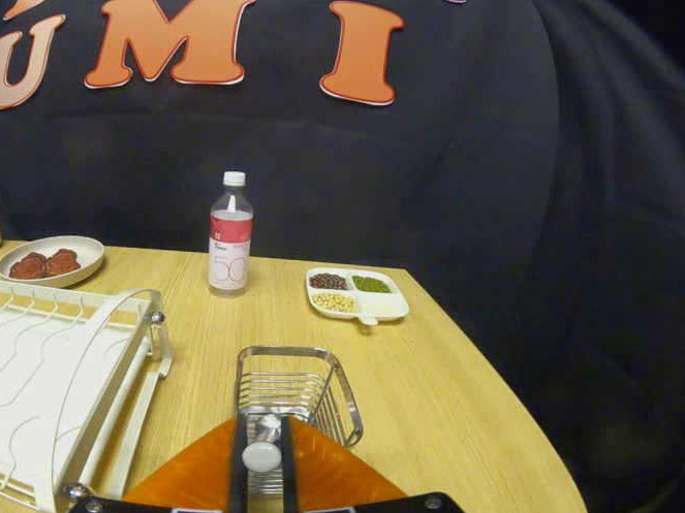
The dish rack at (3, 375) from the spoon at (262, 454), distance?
roughly 29.7 centimetres

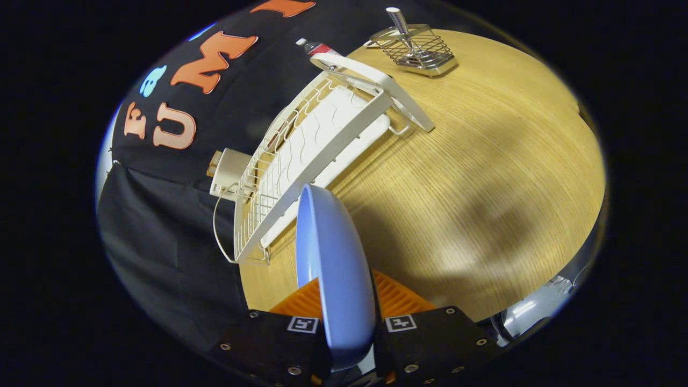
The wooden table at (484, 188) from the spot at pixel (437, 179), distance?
roughly 4.3 centimetres

